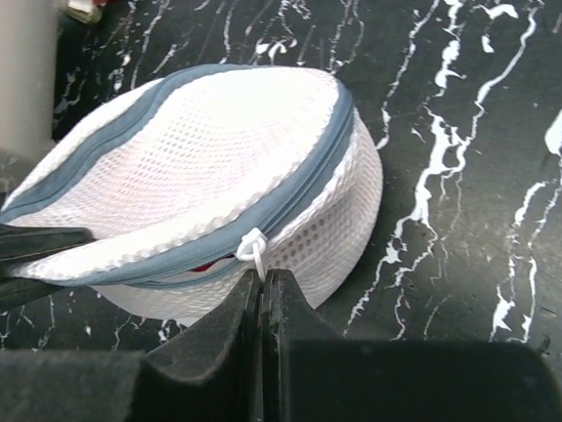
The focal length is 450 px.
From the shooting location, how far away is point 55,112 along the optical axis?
0.393m

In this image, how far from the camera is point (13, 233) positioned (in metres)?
0.146

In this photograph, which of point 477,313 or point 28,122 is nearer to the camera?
point 477,313

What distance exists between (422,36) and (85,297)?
0.304 metres

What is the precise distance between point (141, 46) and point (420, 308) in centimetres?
29.1

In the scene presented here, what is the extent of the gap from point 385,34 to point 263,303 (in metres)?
0.224

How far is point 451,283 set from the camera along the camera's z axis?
0.240 m

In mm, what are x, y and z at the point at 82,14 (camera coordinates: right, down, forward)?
(-163, -161, 371)

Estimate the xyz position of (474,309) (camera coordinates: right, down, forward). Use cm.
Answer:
(10.4, 5.3, 23.3)

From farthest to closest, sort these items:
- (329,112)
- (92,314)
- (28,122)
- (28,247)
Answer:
(92,314) → (28,122) → (329,112) → (28,247)

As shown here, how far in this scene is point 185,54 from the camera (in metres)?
0.342

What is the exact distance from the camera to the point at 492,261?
234 millimetres

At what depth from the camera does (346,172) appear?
0.529 feet

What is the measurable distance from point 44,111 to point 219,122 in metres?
0.182

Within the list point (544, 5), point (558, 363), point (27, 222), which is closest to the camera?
point (27, 222)

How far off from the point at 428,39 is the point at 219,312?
0.232m

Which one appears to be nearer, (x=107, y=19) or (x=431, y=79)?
(x=431, y=79)

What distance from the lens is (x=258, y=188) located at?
14.3 centimetres

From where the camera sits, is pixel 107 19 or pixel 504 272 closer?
pixel 504 272

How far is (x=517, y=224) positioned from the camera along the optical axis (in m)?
0.232

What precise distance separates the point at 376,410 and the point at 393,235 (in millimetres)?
234

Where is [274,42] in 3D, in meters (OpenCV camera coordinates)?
(-0.004, -0.116, 0.311)

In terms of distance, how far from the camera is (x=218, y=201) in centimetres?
14.2
